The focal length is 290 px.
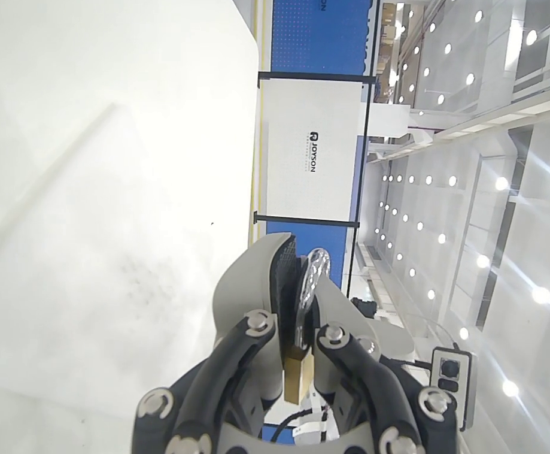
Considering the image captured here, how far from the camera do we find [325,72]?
297.1cm

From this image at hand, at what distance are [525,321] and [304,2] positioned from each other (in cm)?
881.8

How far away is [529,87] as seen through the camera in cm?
641.5

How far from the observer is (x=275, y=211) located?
3.374 m

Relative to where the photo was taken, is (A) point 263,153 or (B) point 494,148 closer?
(A) point 263,153

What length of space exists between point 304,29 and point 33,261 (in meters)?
3.381

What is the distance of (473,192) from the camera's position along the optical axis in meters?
8.159

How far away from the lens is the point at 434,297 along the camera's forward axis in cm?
884.6

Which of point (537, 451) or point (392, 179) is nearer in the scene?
point (537, 451)

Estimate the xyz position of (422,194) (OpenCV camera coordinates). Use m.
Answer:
(5.130, -1.166, 9.671)

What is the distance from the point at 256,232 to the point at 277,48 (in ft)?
6.274

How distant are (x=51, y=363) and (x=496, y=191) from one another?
1002.2 centimetres

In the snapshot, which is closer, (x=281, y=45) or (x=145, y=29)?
(x=145, y=29)

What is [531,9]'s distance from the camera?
628.8 cm

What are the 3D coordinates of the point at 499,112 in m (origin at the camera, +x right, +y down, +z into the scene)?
(5.838, -3.031, 7.072)

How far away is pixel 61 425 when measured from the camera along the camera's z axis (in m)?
0.200

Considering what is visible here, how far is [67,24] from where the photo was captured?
0.645 ft
